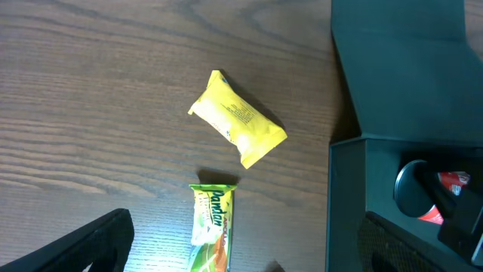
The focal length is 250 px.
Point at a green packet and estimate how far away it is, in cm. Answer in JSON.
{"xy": [213, 196], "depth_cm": 27.7}
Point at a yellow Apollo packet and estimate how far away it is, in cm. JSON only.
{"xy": [252, 132], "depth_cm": 28.4}
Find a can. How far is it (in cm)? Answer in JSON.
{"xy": [416, 206], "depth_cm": 24.3}
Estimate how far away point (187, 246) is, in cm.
29.4
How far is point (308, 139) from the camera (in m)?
0.320
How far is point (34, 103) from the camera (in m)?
0.302
